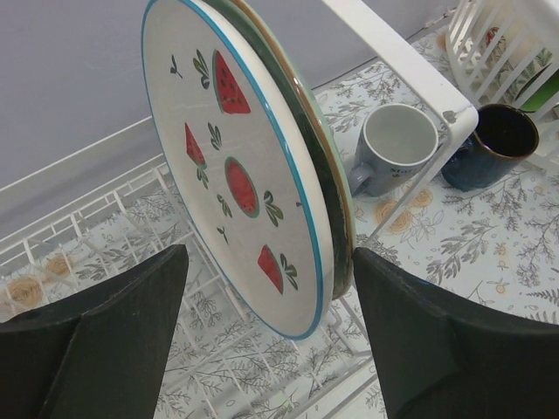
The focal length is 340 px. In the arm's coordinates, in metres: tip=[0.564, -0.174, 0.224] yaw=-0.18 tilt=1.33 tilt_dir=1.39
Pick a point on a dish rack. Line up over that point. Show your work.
Dish rack: at (231, 368)
Spot straight below the gripper: (268, 294)
Error right in the picture ≈ -0.032 m
Error up in the picture ≈ -0.042 m
Picture right, in the arm's axes = (cos(yaw), sin(yaw)) = (cos(-0.18), sin(-0.18)) = (0.984, -0.179)
Picture up, in the arm's axes = (-sin(yaw), cos(yaw)) = (0.179, 0.984)
Move = error right * picture right + error up * picture up = -0.032 * (0.984, -0.179) + (-0.042) * (0.179, 0.984) = (-0.039, -0.036) m
Goal = tip + move = (0.564, -0.174) + (-0.039, -0.036) = (0.525, -0.210) m
Length of the move = sqrt((-0.039)^2 + (-0.036)^2) = 0.053 m
Already lined up (within 0.02 m)? 0.053 >= 0.02, so no
